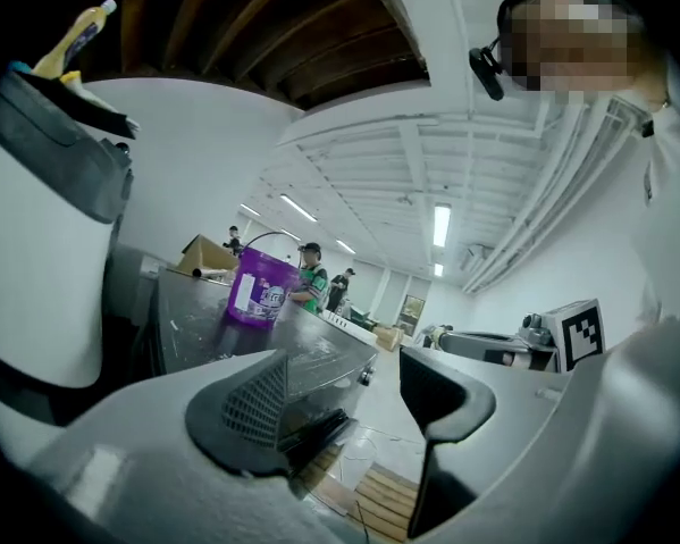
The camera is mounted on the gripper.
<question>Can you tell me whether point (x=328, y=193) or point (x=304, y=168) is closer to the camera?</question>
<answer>point (x=304, y=168)</answer>
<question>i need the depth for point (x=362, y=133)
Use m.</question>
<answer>~1.55 metres</answer>
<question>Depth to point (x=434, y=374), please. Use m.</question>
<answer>~0.07 metres</answer>
